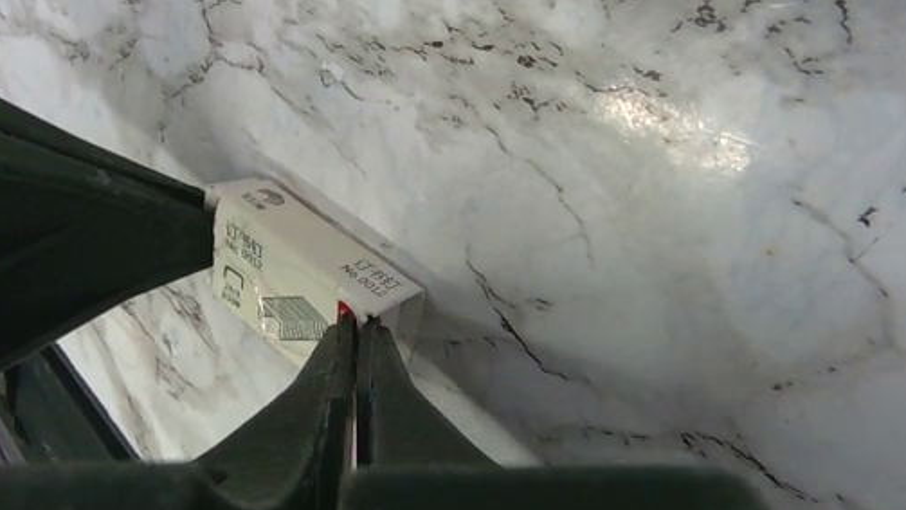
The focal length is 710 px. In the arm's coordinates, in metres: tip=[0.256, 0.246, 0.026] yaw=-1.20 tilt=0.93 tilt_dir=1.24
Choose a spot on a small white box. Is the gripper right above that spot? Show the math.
Small white box: pixel (287, 269)
Where the gripper would land: (402, 323)
Offset right in the picture ≈ -0.017 m
Offset up in the picture ≈ 0.013 m
Picture right, in the arm's axes = (cos(yaw), sin(yaw)) = (cos(-1.20), sin(-1.20)) = (0.362, -0.932)
Picture up, in the arm's axes = (-sin(yaw), cos(yaw)) = (0.932, 0.362)
Move = offset right × picture right + offset up × picture up = -0.017 × (0.362, -0.932) + 0.013 × (0.932, 0.362) = (0.006, 0.021) m
New position = tip + move = (0.256, 0.246) + (0.006, 0.021) = (0.262, 0.267) m
Length of the move = √(0.006² + 0.021²) = 0.022 m
Lined up (within 0.02 m)? 0.022 ≥ 0.02, so no
